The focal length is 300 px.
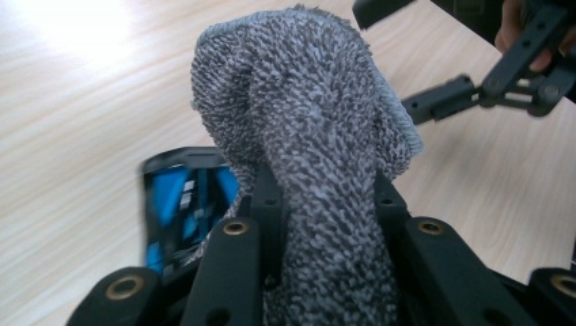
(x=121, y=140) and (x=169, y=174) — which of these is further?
(x=121, y=140)

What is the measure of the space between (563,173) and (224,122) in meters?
0.386

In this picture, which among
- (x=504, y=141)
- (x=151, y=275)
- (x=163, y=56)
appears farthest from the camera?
(x=504, y=141)

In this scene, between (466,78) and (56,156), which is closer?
(466,78)

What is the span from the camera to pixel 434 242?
0.060m

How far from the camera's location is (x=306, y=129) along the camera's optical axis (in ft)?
0.230

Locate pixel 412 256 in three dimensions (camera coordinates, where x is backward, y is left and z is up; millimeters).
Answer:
(-60, -25, -19)

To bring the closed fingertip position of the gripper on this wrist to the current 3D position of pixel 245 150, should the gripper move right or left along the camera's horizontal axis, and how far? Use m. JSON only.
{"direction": "left", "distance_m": 0.024}

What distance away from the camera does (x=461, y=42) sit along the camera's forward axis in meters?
0.394

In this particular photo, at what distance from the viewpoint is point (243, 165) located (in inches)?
3.89

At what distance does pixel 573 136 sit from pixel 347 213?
0.447 m

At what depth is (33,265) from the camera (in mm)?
157

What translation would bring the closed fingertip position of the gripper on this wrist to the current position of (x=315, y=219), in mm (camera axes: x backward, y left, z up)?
(51, 4, -4)

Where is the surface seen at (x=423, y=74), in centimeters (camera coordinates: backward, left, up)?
(-33.6, -15.4, 10.2)

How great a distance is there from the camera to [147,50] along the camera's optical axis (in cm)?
24.6

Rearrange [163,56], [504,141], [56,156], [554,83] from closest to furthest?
[554,83], [56,156], [163,56], [504,141]

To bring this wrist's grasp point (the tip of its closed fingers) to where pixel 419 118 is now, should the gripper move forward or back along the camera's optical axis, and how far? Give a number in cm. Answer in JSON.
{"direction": "forward", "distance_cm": 4.9}

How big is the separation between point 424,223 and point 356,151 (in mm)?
23

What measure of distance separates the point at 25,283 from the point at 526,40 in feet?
0.934

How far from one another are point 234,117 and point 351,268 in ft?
0.191

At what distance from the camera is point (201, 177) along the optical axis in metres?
0.175

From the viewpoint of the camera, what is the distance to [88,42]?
23.4cm

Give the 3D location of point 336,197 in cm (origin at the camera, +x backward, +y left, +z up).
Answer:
(-6.4, -1.0, -0.7)

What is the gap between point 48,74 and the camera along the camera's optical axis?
0.696 feet

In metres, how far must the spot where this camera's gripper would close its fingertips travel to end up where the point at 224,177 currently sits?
0.082

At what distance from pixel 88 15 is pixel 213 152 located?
183 millimetres

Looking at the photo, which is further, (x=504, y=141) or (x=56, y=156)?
(x=504, y=141)
